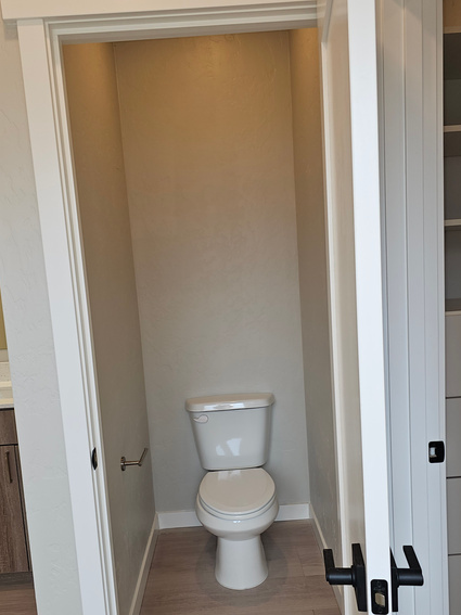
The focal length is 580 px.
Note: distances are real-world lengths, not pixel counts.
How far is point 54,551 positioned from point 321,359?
4.21ft

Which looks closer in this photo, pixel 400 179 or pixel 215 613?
pixel 400 179

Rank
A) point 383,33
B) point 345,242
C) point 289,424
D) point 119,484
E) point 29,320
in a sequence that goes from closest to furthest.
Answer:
point 345,242 → point 383,33 → point 29,320 → point 119,484 → point 289,424

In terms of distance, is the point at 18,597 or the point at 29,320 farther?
the point at 18,597

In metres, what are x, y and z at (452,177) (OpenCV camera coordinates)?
(0.82, -0.48, 2.18)

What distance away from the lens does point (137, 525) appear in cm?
253

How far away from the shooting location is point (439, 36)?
4.33 feet

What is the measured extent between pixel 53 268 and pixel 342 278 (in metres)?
0.76

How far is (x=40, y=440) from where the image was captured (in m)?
1.58

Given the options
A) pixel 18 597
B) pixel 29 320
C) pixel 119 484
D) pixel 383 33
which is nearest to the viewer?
pixel 383 33

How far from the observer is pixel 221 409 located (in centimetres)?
285

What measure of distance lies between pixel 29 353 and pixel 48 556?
1.91 feet

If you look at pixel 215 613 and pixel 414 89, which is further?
pixel 215 613

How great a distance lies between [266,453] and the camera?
2.93m

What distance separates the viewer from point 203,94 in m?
2.93

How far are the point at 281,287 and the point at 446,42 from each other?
1.48m

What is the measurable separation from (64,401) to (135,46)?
205 centimetres

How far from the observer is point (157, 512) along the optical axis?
3.13 meters

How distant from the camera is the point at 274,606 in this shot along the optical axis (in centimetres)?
232

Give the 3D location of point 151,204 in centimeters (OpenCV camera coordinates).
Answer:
(-40, -52, 299)

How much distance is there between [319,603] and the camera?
7.63 ft

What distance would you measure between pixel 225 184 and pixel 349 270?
2.10 metres

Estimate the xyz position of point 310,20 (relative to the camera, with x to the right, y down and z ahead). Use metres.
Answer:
(0.20, -0.73, 1.53)
